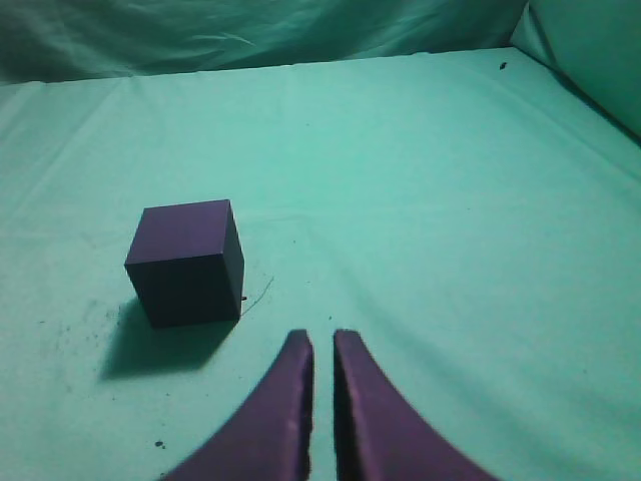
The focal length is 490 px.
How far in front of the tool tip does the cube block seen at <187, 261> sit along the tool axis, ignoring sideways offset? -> That'd be 13.4 cm.
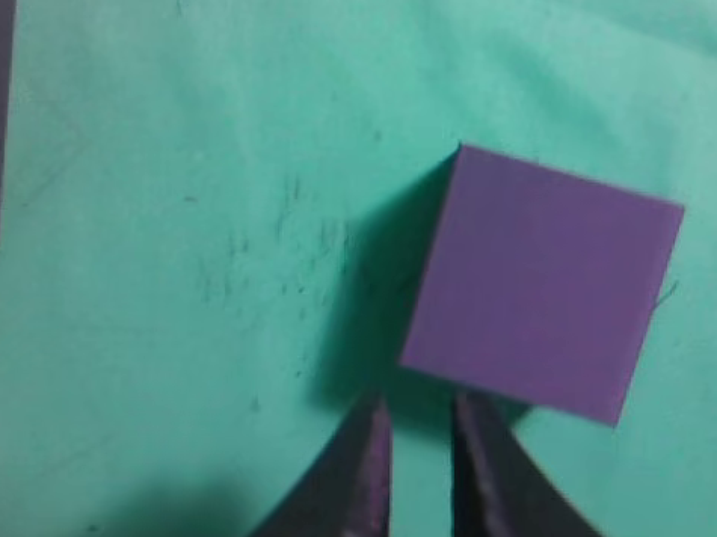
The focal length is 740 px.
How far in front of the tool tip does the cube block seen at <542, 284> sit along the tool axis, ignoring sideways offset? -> That'd be 5.5 cm.
